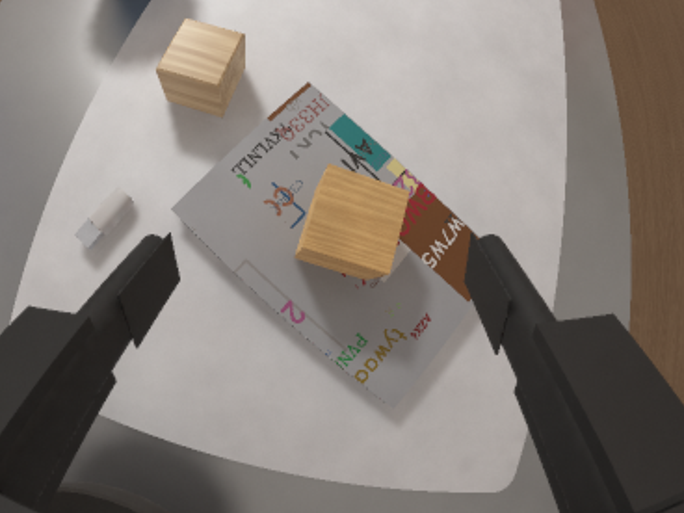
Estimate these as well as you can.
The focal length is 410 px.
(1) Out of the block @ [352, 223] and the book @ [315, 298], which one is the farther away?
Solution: book
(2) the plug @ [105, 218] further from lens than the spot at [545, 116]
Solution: nope
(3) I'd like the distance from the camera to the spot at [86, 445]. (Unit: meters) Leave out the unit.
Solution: 0.233
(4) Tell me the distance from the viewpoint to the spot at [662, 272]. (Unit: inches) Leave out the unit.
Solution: 60.9
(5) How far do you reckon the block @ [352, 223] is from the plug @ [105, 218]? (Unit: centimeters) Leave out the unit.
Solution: 16.4
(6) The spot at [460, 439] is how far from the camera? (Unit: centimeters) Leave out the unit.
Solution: 28.7
